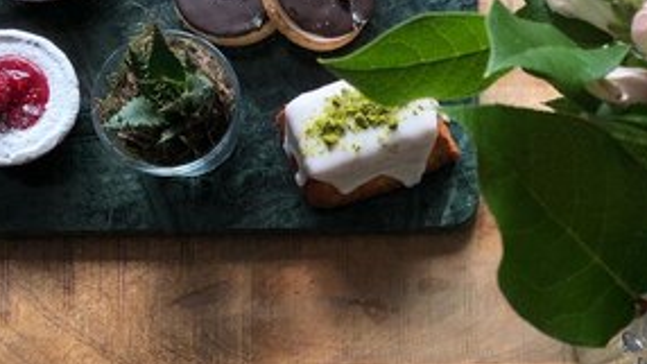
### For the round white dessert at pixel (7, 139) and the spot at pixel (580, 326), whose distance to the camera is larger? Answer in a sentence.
Checking the round white dessert at pixel (7, 139) against the spot at pixel (580, 326), the farther from the camera turns out to be the round white dessert at pixel (7, 139).

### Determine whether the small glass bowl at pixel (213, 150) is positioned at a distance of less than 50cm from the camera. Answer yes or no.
no

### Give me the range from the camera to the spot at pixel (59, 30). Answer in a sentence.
The spot at pixel (59, 30) lies at roughly 116.7cm from the camera.

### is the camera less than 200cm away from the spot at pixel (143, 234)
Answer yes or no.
yes

